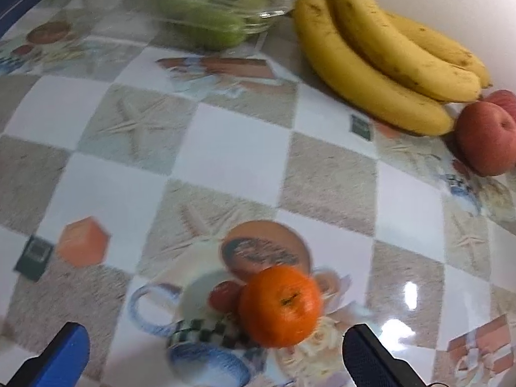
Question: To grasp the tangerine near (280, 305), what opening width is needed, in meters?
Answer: That'd be about 0.040 meters.

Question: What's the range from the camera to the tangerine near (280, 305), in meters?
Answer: Roughly 0.130 meters from the viewpoint.

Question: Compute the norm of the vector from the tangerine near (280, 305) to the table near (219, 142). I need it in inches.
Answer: It's about 4.4 inches.

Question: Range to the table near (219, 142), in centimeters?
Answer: 19.2 centimeters, roughly.

